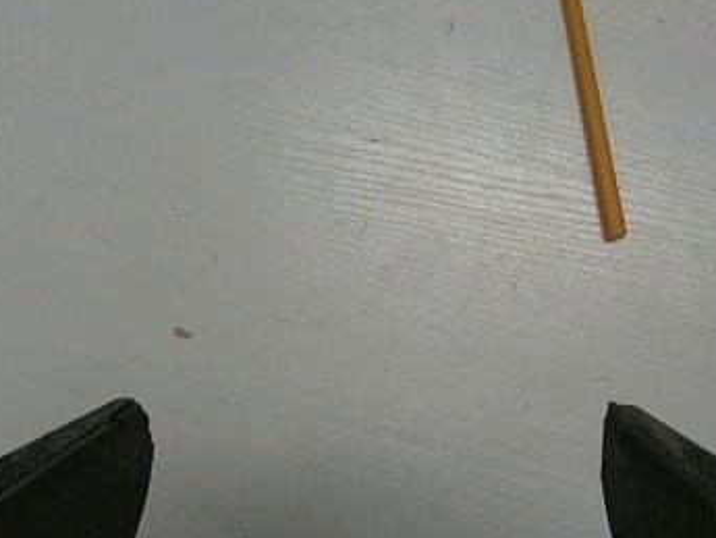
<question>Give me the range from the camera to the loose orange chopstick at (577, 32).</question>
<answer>12.0 inches</answer>
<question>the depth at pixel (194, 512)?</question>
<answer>11.9 inches</answer>
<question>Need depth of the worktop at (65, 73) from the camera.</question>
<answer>12.5 inches</answer>
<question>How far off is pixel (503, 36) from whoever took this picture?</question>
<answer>12.1 inches</answer>
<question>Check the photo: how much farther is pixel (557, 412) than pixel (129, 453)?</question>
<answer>6.2 inches</answer>
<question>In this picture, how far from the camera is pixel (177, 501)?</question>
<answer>11.9 inches</answer>
